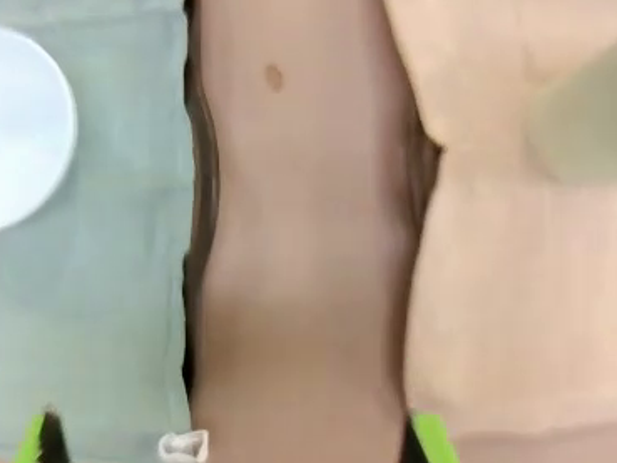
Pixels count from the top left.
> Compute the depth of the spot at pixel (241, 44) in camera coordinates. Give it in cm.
Around 35.4 centimeters.
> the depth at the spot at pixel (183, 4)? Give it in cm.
Depth: 32.8 centimeters.
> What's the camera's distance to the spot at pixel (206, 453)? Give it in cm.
Depth: 35.1 centimeters.
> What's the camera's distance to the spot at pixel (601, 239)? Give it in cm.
Maybe 36.2 centimeters.
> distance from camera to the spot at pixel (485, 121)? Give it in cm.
35.2 centimeters or so.
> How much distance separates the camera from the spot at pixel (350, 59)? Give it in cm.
The camera is 35.8 centimeters from the spot at pixel (350, 59).
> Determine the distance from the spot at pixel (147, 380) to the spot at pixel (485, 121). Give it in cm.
approx 25.2 centimeters
